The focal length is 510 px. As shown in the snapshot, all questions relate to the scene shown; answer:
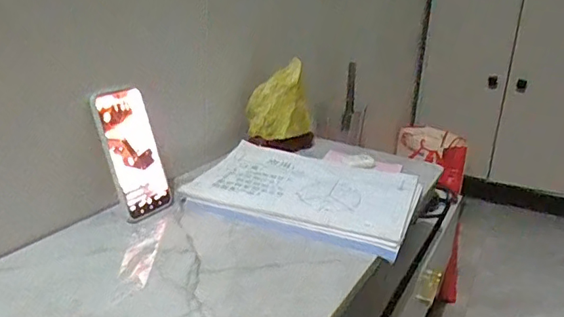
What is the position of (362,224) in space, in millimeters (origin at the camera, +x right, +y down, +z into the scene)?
(100, 83, 632)

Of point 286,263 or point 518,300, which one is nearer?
point 286,263

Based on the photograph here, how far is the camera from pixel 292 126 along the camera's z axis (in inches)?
35.17

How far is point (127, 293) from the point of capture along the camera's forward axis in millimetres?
495

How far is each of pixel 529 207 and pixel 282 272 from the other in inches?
73.83

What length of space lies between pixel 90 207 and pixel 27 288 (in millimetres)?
141

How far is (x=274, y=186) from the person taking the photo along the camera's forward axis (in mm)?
727

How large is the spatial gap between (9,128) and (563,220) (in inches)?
81.59

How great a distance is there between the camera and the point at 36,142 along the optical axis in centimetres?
58.9

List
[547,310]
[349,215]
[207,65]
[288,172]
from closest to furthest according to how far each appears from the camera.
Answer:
1. [349,215]
2. [288,172]
3. [207,65]
4. [547,310]

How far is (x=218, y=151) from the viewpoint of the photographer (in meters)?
1.07

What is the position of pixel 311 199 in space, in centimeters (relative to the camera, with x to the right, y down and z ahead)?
(4.1, 5.6, 69.8)

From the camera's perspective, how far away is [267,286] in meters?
0.53

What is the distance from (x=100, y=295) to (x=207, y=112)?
590 millimetres

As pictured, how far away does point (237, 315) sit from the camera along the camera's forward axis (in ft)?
1.57

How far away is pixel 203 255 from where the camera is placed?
573 millimetres

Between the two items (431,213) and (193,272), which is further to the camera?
(431,213)

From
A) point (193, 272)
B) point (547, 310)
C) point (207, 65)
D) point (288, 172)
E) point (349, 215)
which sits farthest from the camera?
point (547, 310)

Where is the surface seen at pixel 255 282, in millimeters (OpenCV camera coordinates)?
(-28, 130, 533)

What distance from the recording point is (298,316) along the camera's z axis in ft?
1.59

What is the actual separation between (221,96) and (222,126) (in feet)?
0.21

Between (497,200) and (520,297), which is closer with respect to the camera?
(520,297)

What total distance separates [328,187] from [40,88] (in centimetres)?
39.8
